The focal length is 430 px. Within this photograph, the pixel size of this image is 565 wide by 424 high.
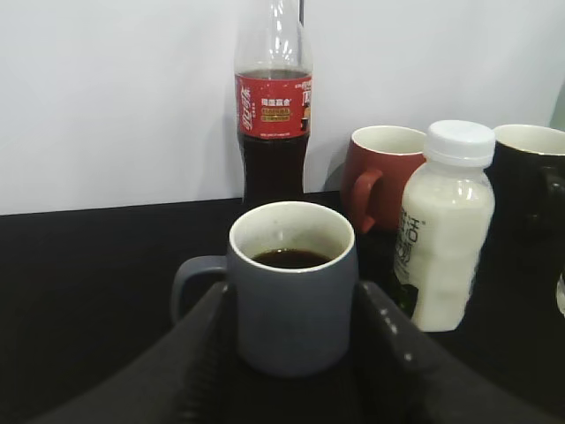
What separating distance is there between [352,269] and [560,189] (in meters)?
0.220

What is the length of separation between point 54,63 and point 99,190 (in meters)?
0.129

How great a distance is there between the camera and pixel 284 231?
305 mm

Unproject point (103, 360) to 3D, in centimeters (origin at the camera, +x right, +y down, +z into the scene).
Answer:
(-11.4, 10.4, 27.8)

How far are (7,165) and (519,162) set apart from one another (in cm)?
48.3

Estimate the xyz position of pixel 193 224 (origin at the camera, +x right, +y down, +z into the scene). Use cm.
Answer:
(-8.8, 2.8, 42.9)

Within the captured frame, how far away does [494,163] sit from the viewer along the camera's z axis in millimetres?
410

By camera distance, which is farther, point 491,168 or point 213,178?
point 213,178

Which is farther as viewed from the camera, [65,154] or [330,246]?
[65,154]

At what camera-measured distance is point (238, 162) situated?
0.466 metres

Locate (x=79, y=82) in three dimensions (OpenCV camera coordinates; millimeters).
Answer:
(-188, -106, 406)

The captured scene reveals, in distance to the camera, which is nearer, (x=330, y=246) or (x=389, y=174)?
(x=330, y=246)

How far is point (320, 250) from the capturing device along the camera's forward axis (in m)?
0.297

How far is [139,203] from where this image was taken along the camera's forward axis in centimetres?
46.9

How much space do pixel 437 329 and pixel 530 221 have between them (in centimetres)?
16.4

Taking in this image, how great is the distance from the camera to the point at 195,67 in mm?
416

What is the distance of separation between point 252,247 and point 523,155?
10.31 inches

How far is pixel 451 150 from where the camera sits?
253mm

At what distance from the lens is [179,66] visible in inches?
16.30

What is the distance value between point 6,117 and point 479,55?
1.565 ft

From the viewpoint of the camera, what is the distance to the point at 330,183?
1.630 feet

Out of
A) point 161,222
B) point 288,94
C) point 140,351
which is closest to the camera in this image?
point 140,351

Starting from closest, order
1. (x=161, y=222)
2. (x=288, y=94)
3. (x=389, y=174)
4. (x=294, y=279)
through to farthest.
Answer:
(x=294, y=279) < (x=288, y=94) < (x=389, y=174) < (x=161, y=222)
